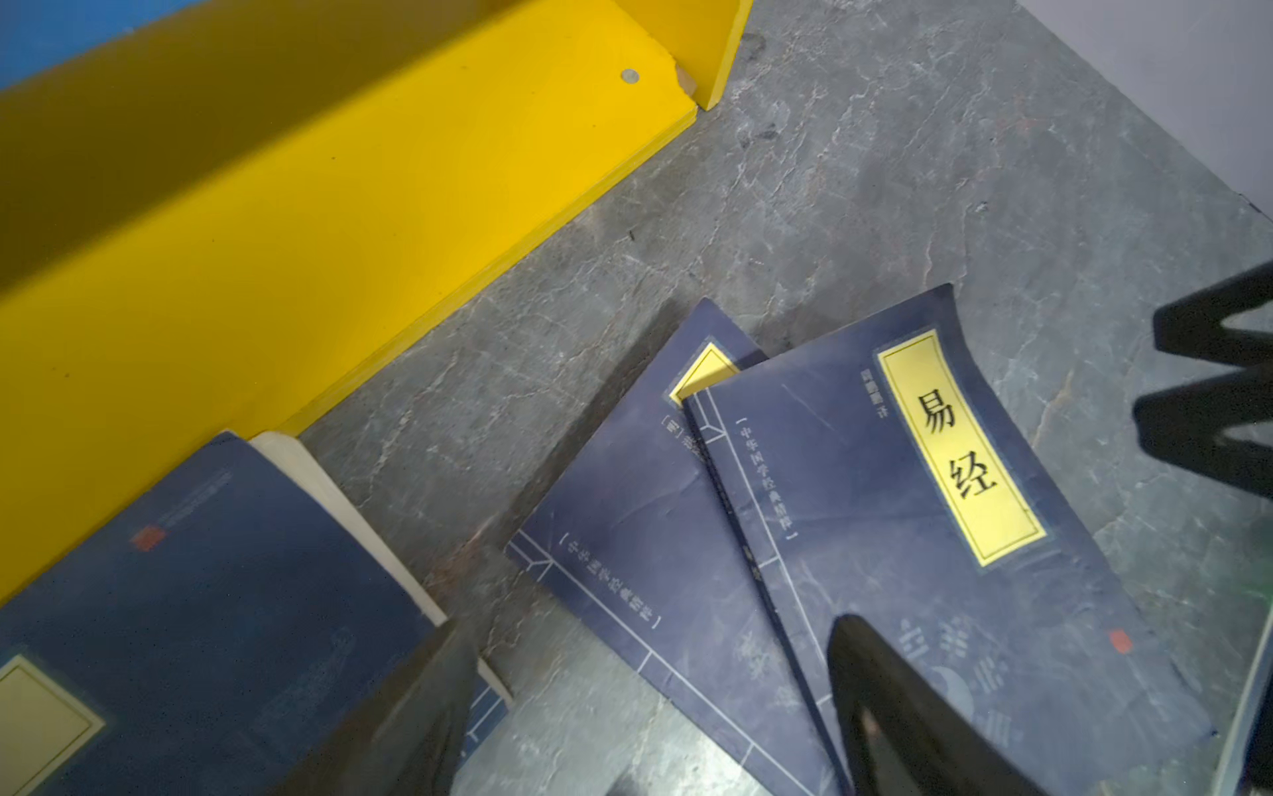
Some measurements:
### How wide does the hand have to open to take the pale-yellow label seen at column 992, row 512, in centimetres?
Around 2.8 centimetres

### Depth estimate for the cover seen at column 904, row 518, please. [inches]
Around 7.0 inches

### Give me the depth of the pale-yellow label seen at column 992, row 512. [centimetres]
Around 18.0 centimetres

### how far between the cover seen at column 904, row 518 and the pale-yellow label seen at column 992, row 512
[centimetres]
Around 3.7 centimetres

